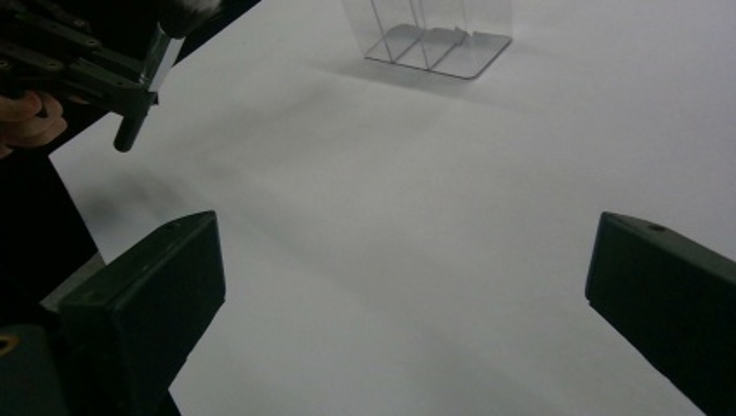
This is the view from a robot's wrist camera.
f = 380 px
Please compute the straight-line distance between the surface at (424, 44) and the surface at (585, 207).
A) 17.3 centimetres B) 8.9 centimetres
A) 17.3 centimetres
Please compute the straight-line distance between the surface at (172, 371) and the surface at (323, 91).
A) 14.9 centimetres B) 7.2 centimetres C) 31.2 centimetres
C) 31.2 centimetres
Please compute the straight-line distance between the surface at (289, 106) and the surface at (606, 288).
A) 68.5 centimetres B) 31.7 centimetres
B) 31.7 centimetres
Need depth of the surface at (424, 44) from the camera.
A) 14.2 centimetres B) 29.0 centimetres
B) 29.0 centimetres
